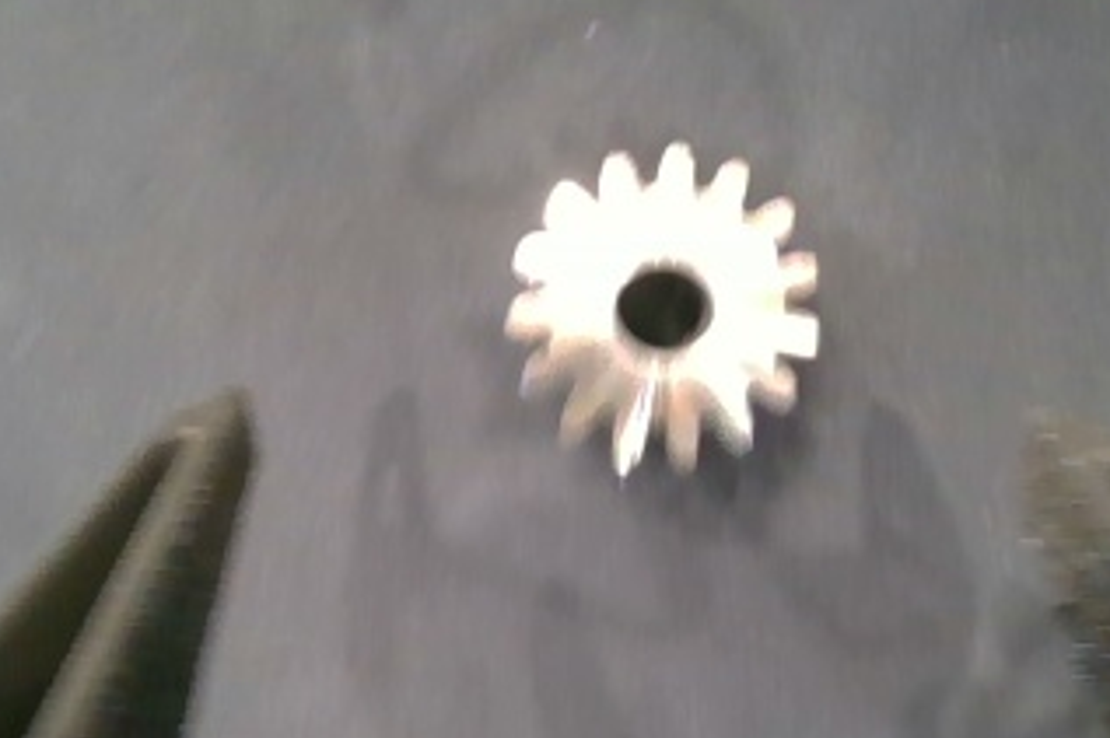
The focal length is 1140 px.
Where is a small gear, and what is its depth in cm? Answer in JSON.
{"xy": [660, 316], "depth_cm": 18.9}
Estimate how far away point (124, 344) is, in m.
0.22
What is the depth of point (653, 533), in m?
0.22
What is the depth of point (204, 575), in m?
0.11
